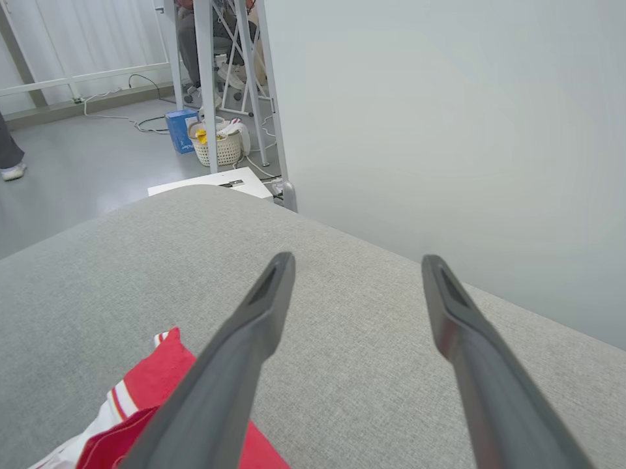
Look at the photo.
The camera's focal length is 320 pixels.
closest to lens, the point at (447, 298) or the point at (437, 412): The point at (447, 298)
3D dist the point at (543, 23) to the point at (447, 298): 37 centimetres
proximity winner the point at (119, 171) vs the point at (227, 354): The point at (227, 354)
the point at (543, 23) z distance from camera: 29 centimetres
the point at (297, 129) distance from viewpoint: 61 centimetres
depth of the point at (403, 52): 41 centimetres
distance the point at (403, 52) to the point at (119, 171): 165 centimetres
